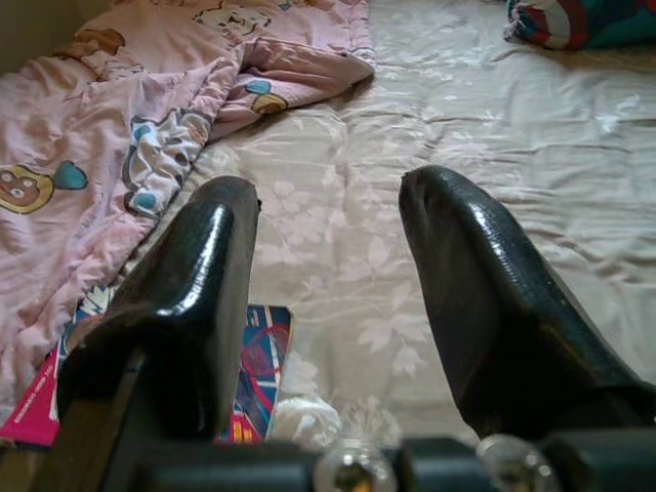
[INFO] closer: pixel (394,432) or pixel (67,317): Pixel (394,432)
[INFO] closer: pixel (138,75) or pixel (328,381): Pixel (328,381)
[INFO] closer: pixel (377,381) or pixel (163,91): Pixel (377,381)
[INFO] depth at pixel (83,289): 39.3 cm
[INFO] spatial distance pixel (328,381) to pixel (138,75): 51.3 cm
